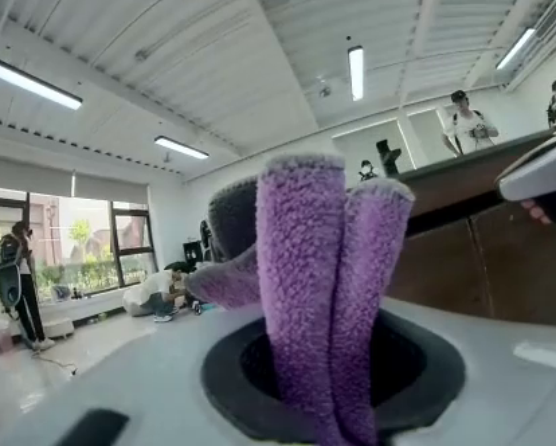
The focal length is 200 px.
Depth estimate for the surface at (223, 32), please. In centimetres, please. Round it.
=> About 164 centimetres from the camera.
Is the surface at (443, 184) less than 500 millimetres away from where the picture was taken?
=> yes
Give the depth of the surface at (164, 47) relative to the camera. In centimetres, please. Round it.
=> Roughly 166 centimetres from the viewpoint.
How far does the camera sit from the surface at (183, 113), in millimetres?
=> 2875 millimetres.
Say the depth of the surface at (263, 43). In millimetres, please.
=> 1869 millimetres.
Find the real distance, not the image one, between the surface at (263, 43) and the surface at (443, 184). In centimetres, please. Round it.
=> Estimated: 265 centimetres.
